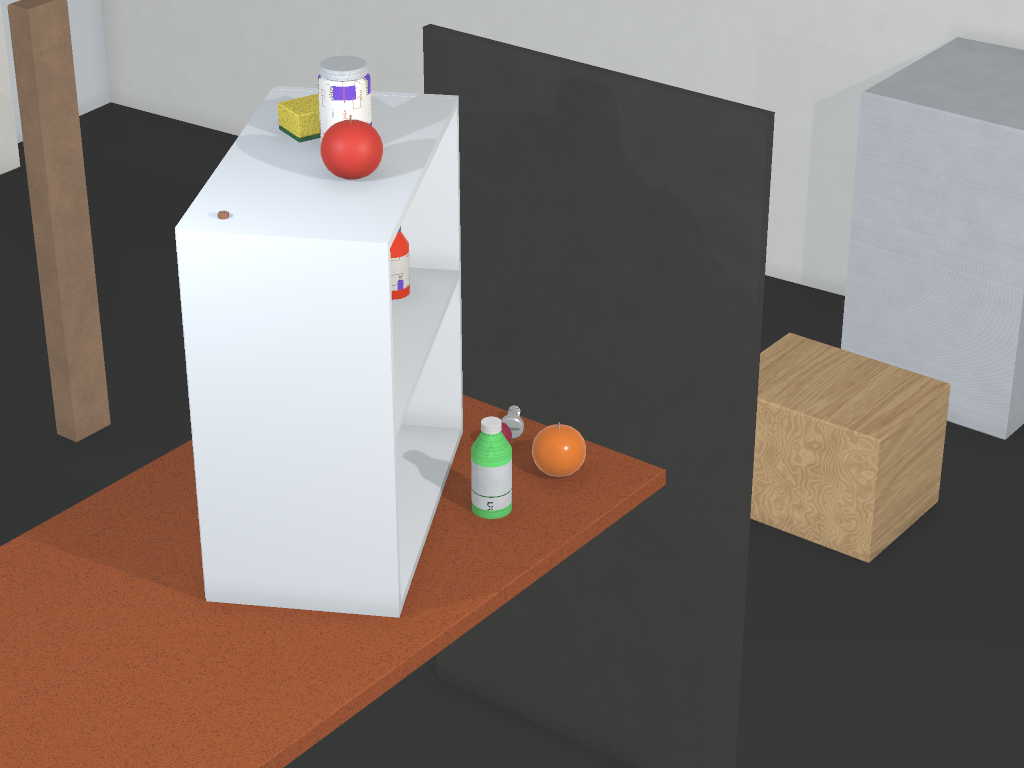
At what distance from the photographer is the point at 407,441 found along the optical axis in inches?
134.05

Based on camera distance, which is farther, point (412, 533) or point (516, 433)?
point (516, 433)

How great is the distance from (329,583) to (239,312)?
42.4 cm

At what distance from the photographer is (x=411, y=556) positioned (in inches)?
122.57

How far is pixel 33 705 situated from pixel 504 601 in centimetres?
67.4

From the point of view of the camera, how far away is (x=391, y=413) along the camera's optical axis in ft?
9.342

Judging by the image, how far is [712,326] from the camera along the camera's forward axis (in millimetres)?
3491

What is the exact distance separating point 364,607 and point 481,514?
0.986 ft

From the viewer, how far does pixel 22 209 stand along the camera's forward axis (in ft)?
20.561

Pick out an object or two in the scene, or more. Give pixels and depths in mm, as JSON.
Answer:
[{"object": "bottle", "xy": [491, 471], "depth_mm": 3189}]

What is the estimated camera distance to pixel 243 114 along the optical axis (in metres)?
6.716

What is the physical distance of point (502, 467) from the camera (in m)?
3.191

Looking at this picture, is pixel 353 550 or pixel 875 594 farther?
pixel 875 594

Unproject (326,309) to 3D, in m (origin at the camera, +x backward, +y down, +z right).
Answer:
(-2.788, -0.096, -0.239)

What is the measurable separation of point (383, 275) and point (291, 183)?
237 millimetres

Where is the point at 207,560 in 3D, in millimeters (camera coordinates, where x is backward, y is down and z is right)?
(-3004, 245, -423)

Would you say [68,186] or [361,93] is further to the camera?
[68,186]

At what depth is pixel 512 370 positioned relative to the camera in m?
3.808
